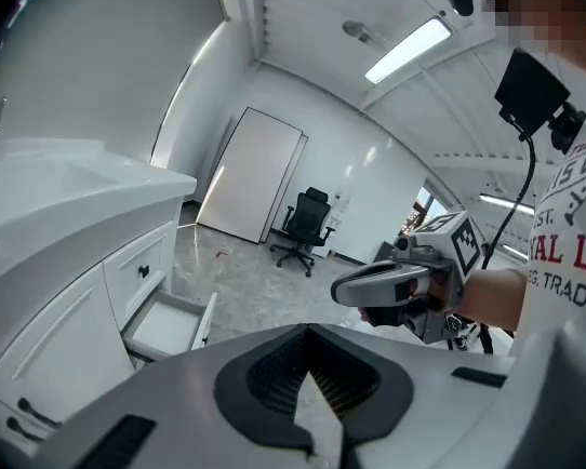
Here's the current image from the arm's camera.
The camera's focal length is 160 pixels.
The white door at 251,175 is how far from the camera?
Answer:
The range from the camera to the white door at 251,175 is 2.28m.
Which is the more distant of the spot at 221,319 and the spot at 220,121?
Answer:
Comparing the spot at 220,121 and the spot at 221,319, the more distant object is the spot at 220,121.
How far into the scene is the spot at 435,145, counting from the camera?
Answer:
The depth of the spot at 435,145 is 2.38m.
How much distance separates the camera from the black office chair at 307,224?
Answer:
The estimated depth of the black office chair at 307,224 from the camera is 2.49m.
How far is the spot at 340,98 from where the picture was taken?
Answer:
The camera is separated from the spot at 340,98 by 2.51m.
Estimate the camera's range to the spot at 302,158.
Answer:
Relative to the camera, the spot at 302,158 sits at a depth of 2.75m.
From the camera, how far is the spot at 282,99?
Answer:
Looking through the camera, the spot at 282,99 is about 2.46m away.
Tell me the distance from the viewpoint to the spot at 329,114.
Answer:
The spot at 329,114 lies at roughly 2.59m from the camera.
